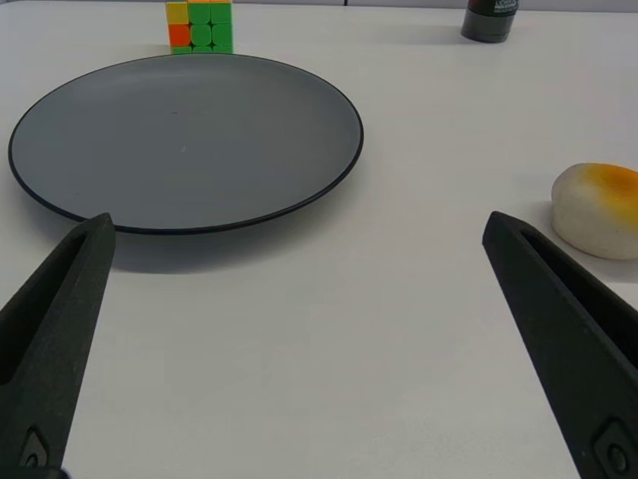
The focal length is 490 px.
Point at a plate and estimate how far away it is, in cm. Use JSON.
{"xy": [185, 142], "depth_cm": 33.3}
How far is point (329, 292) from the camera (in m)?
0.242
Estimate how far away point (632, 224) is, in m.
0.244
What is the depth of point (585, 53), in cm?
48.2
